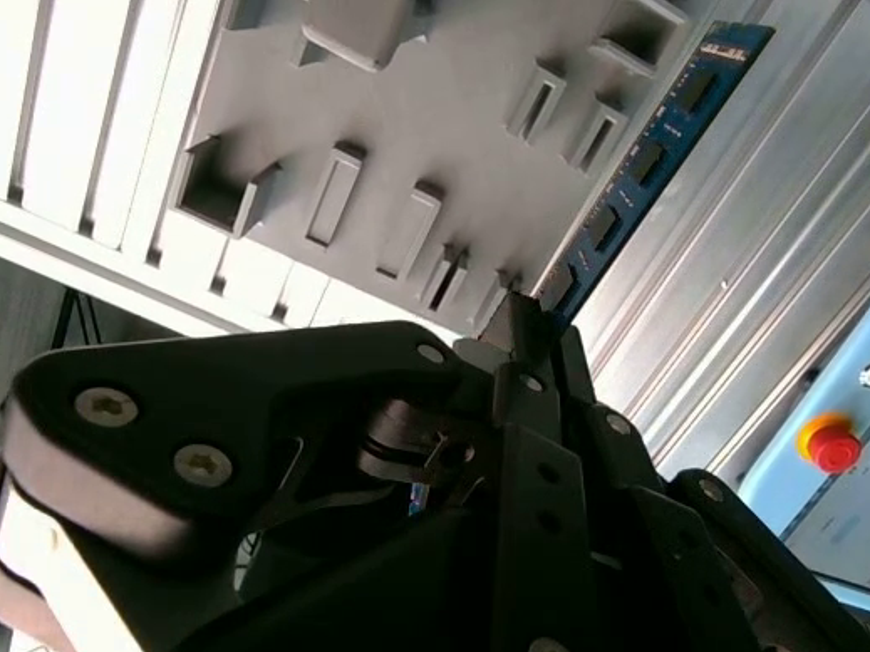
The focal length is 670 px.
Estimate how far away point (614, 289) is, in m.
0.41
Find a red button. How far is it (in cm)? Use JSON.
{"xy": [833, 450], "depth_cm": 40.1}
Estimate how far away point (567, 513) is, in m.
0.09
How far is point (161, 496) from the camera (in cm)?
6.9
